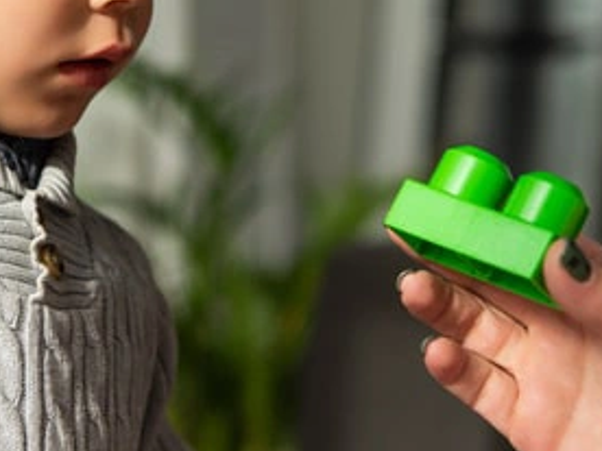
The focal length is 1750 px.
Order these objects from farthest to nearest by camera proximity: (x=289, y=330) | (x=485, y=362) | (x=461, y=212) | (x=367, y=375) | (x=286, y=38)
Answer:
1. (x=286, y=38)
2. (x=289, y=330)
3. (x=367, y=375)
4. (x=485, y=362)
5. (x=461, y=212)

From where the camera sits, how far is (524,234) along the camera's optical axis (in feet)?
2.34

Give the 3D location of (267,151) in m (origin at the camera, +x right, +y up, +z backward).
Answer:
(-0.10, 0.22, -5.32)

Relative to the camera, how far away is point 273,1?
5.46 m

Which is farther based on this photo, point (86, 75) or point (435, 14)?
point (435, 14)

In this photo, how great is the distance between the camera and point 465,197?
729 millimetres

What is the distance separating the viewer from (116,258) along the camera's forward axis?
95cm

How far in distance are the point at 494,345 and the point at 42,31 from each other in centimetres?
27

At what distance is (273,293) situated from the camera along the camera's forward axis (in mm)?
3619

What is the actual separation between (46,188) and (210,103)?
2.61 m

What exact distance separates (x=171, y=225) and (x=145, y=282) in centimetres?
253

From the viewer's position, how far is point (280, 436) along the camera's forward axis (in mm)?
3561

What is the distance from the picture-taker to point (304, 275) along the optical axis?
11.9 feet

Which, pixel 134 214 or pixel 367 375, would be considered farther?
pixel 134 214

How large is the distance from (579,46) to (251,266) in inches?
81.6

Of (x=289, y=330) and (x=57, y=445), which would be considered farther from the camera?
(x=289, y=330)

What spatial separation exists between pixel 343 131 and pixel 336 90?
0.18 meters

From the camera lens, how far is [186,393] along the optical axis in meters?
3.46

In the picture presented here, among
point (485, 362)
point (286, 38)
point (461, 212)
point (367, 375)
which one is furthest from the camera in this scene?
point (286, 38)

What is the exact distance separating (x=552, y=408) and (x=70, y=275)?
25 centimetres

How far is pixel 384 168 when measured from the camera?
6.54 m

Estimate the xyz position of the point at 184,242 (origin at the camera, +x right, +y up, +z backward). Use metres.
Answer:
(-0.24, -0.04, -3.53)

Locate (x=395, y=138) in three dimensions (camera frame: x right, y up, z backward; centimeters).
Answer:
(35, 32, -651)
